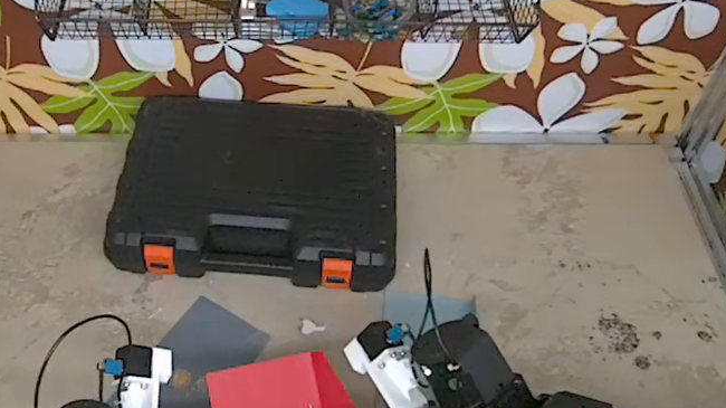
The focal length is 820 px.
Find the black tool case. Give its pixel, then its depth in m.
(286, 190), 1.122 m
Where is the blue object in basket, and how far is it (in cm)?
(299, 15), 95.9 cm
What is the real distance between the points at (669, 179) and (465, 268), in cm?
38.0
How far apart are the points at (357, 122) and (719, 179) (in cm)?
55.6
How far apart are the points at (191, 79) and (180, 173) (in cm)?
16.9
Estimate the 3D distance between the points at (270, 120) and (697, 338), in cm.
62.5
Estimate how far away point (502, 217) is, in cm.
114.9
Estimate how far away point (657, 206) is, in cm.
118.8
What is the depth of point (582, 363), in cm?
99.9
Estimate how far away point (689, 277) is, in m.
1.088
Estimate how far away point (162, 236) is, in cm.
102.8
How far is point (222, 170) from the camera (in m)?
1.105
